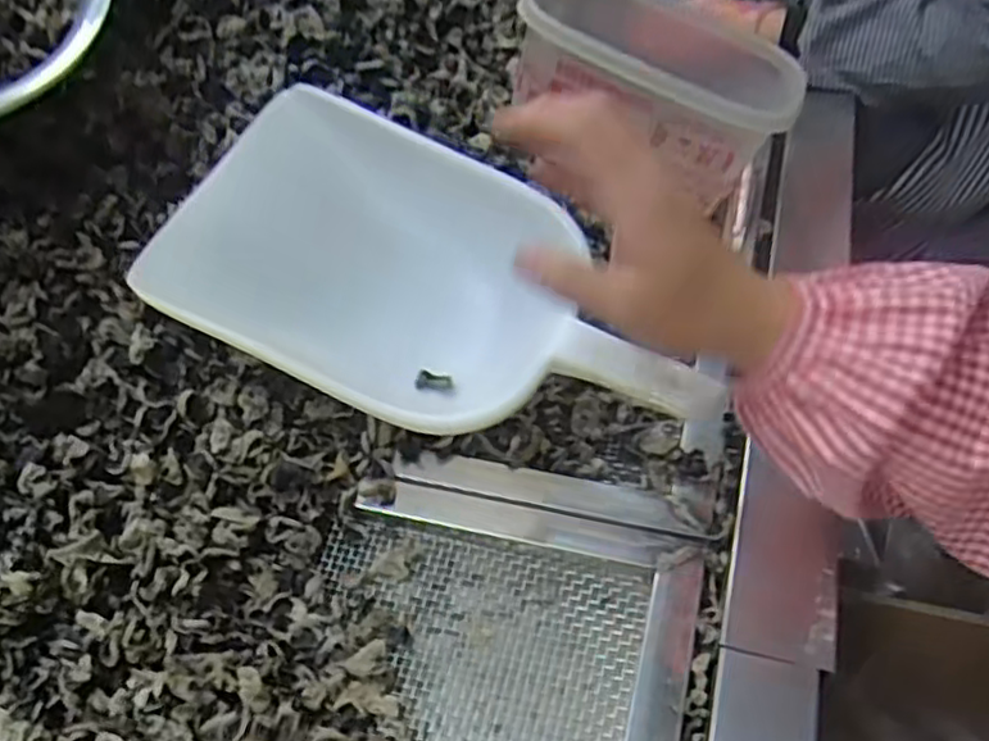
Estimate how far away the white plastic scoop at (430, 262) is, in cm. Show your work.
Edges: (217, 165), (720, 411)
Physical span ≈ 32.6 cm
Span in pixels = sqrt((720 - 217)^2 + (411 - 165)^2) = 560 px
Focal length ≈ 830 px
Depth = focal length * physical span / span in pixels = 830 * 32.6 / 560 = 48.3 cm
